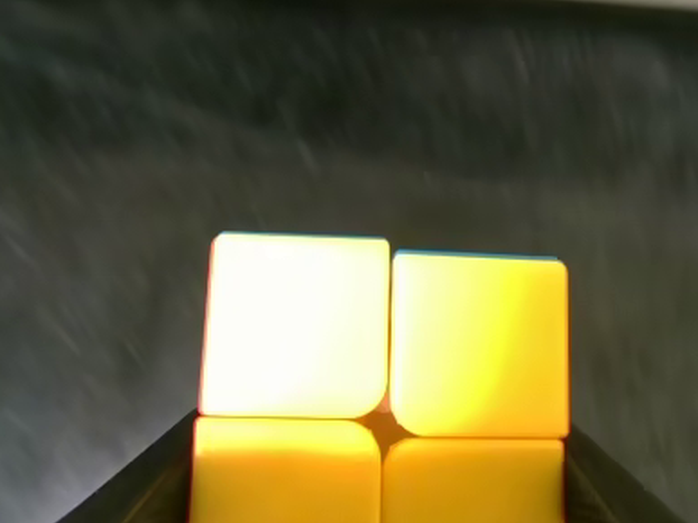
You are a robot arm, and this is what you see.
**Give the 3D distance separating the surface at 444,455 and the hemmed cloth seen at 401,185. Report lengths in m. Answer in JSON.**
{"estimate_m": null}

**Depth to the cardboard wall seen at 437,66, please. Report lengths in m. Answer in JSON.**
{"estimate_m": null}

